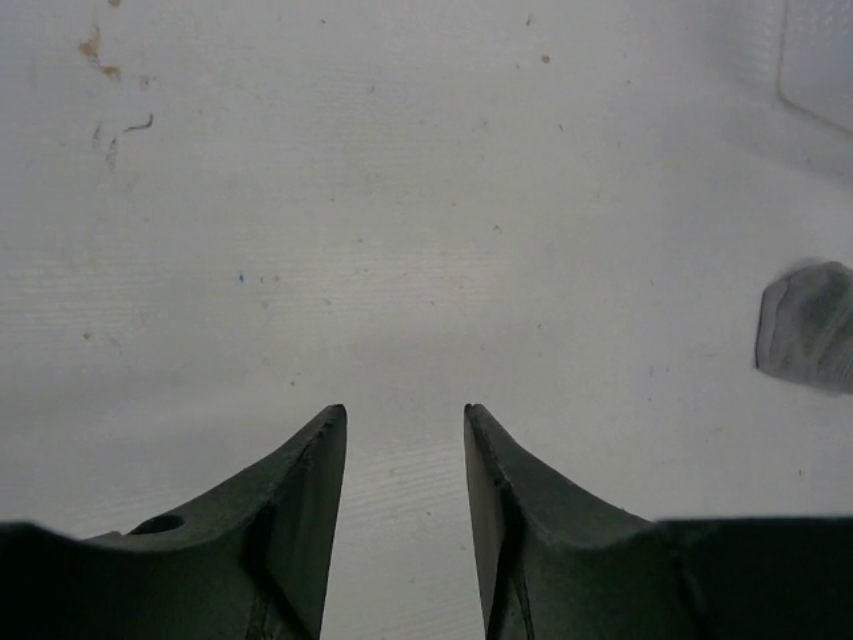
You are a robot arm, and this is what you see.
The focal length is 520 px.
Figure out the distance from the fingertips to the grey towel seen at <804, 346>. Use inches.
16.7
